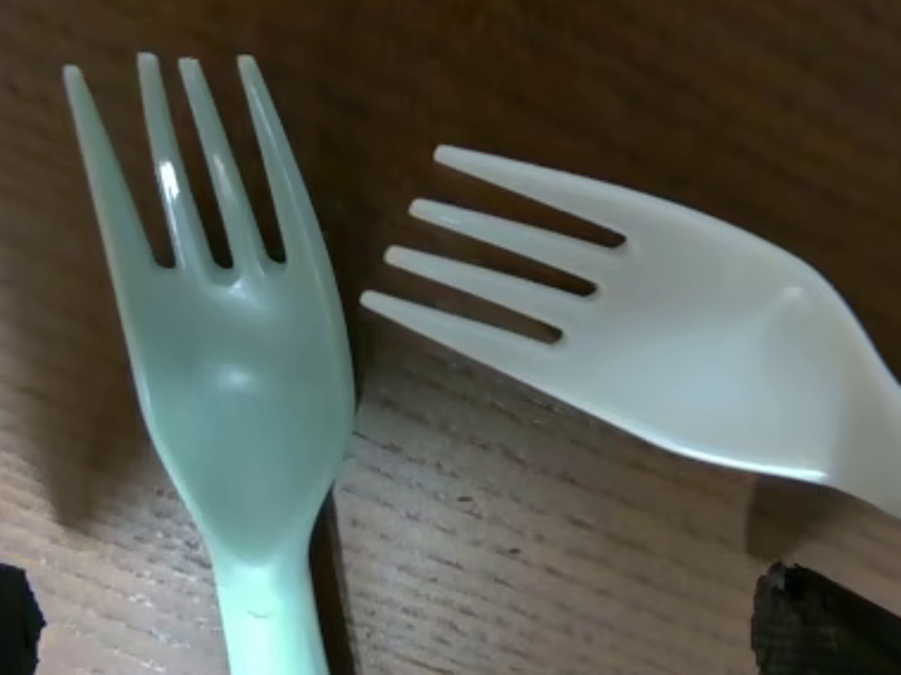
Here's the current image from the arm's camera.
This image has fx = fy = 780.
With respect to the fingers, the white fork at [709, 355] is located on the right.
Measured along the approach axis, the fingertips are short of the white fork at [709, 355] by 0.7 centimetres.
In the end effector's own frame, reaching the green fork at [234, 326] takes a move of 1.7 centimetres left, 3.4 centimetres up and 0.9 centimetres forward.
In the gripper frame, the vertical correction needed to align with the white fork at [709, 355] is 3.2 centimetres up.
